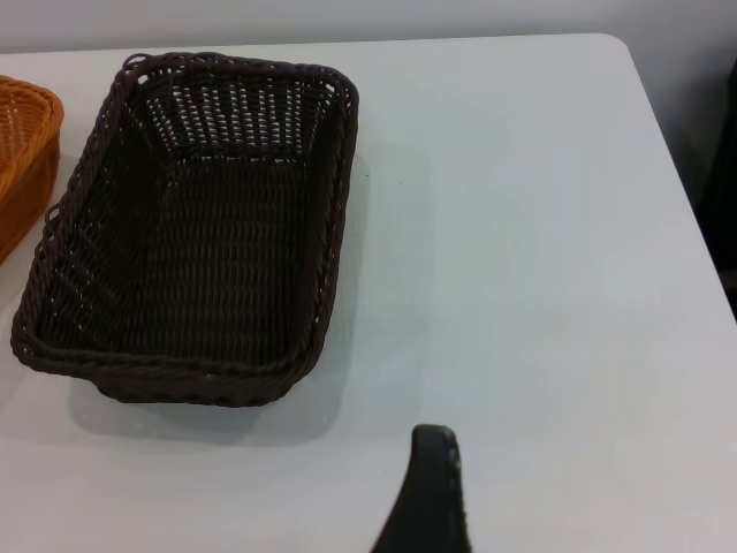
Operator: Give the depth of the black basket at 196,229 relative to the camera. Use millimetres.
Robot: 596 millimetres
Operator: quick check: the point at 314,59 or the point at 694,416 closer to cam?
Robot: the point at 694,416
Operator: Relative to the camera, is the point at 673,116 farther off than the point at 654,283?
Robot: yes
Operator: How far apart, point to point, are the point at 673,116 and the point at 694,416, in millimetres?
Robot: 531 millimetres
